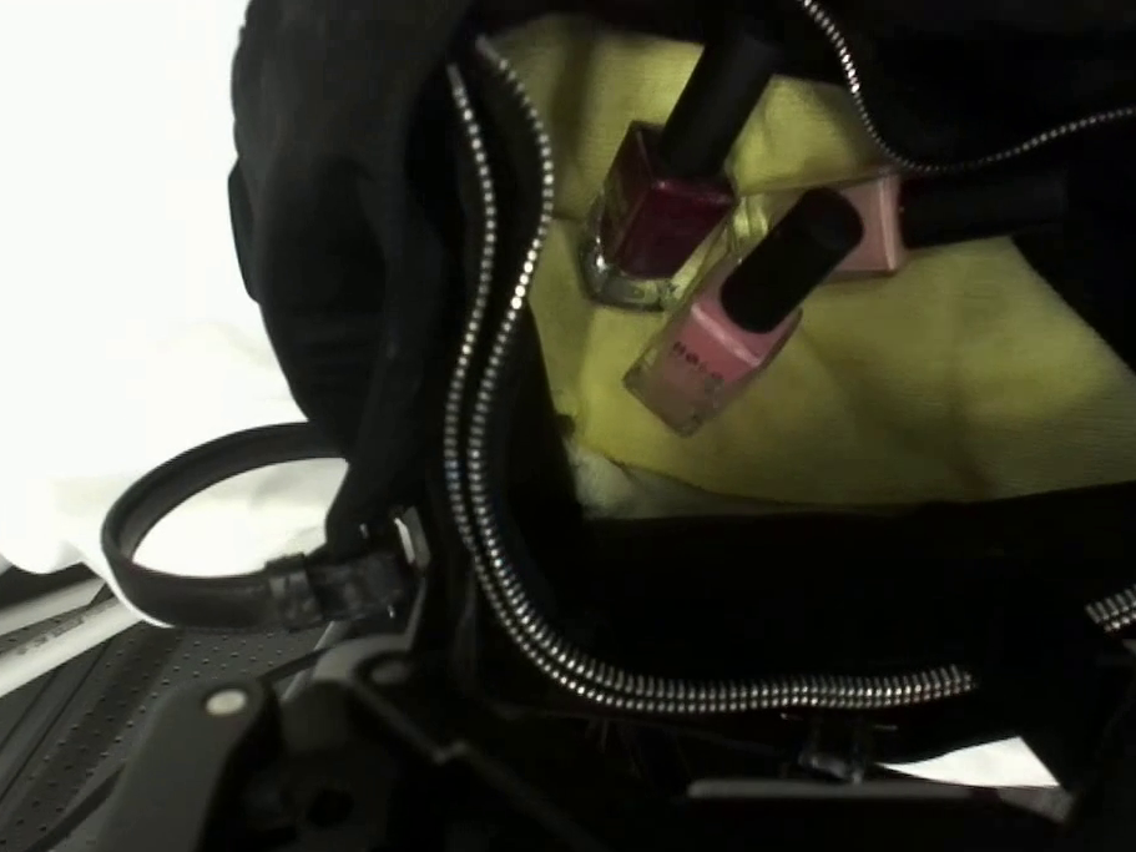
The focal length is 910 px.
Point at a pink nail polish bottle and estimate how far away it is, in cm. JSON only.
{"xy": [720, 341], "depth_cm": 23.8}
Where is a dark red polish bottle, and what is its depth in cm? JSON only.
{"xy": [664, 203], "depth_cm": 23.7}
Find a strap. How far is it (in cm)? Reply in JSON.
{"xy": [309, 588], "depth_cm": 19.9}
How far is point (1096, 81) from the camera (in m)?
0.22
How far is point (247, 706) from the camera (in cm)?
10.5
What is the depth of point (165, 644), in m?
0.95
